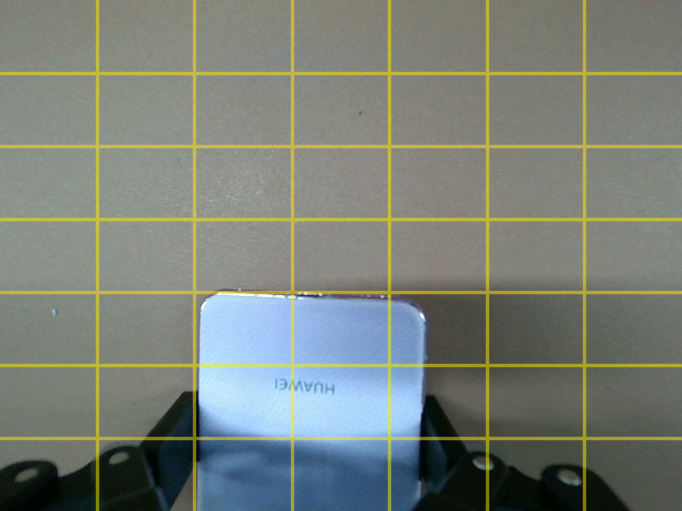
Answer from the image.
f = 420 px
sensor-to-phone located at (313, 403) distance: 137 millimeters
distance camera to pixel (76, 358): 162 millimeters
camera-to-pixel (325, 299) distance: 137 millimeters
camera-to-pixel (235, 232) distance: 157 millimeters
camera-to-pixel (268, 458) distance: 139 millimeters
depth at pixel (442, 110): 151 millimeters
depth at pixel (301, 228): 155 millimeters
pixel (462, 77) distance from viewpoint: 150 millimeters
